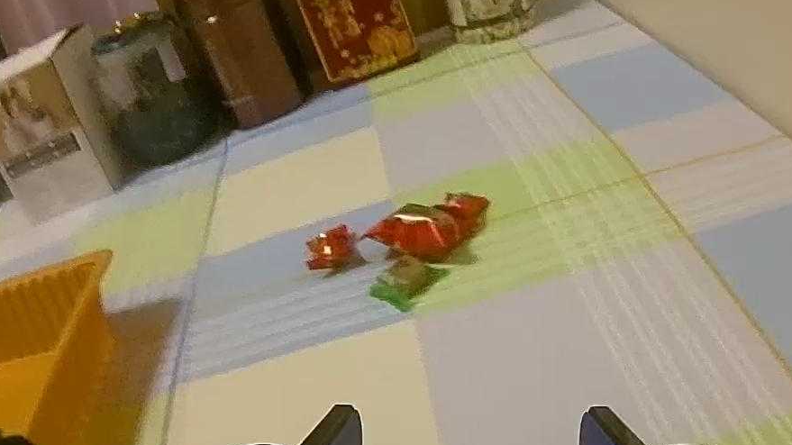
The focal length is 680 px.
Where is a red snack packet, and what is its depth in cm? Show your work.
Pixel: (419, 231)
Endpoints: (382, 219), (459, 243)
Span in the image = sqrt((459 - 382)^2 + (243 - 219)^2) = 81 px
Real span ≈ 5.4 cm
Depth = focal length * real span / span in the image = 680 * 5.4 / 81 = 45.3 cm
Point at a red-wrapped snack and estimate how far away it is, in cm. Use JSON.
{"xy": [334, 248], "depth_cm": 47.1}
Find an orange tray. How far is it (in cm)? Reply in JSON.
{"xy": [13, 358], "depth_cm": 48.7}
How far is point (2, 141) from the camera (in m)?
0.63
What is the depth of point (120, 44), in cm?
64.7
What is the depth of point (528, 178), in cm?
50.2
